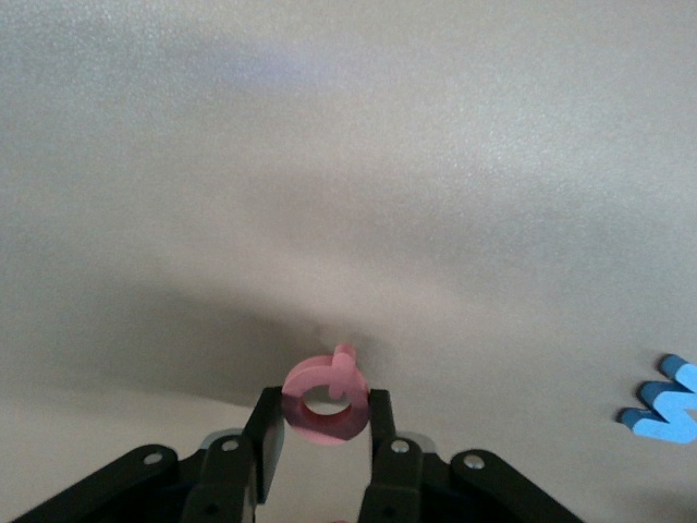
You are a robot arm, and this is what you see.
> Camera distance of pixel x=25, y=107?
In this image, the depth of pixel x=25, y=107 is roughly 13.1 cm.
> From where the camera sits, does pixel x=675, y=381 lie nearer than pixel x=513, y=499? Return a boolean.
false
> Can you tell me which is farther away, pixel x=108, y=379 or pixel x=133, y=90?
Between pixel x=108, y=379 and pixel x=133, y=90, the greater distance from the camera belongs to pixel x=108, y=379.
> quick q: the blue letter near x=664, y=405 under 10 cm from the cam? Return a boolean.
false
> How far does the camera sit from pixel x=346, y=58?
Measured from the camera, pixel x=346, y=58 is 13.3 cm away.
